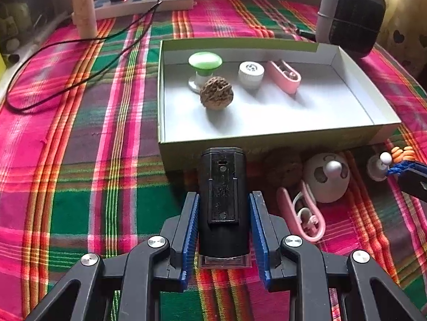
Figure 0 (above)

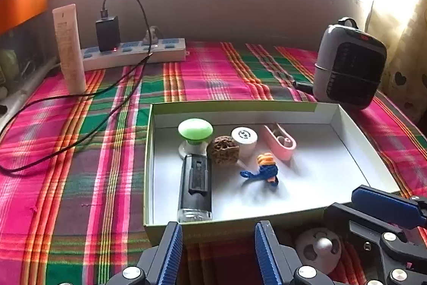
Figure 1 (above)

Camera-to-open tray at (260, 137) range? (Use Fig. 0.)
Roughly 15 centimeters.
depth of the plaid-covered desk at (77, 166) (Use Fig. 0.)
Its depth is about 16 centimeters.
